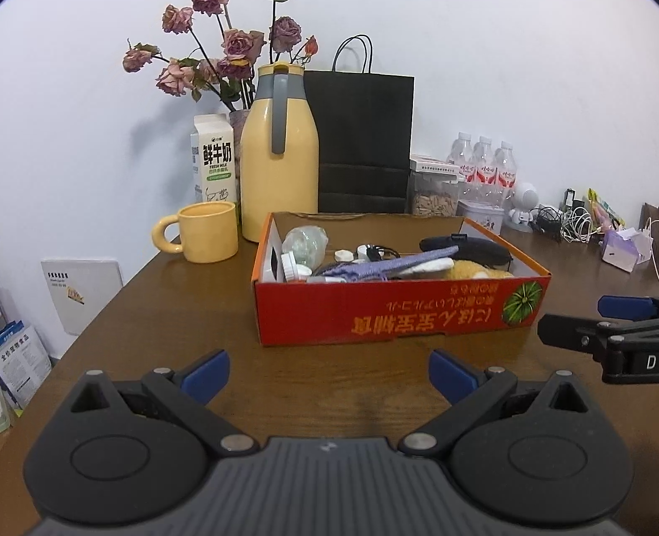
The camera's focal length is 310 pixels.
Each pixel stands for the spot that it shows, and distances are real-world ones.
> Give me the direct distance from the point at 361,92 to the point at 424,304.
~0.476 metres
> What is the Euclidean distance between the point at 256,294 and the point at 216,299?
~0.131 metres
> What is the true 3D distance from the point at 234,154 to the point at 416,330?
~0.476 metres
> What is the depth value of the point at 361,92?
~0.558 metres
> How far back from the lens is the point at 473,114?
~0.663 metres
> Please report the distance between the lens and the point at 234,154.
~0.565 metres
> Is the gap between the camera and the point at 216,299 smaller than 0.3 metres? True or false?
false
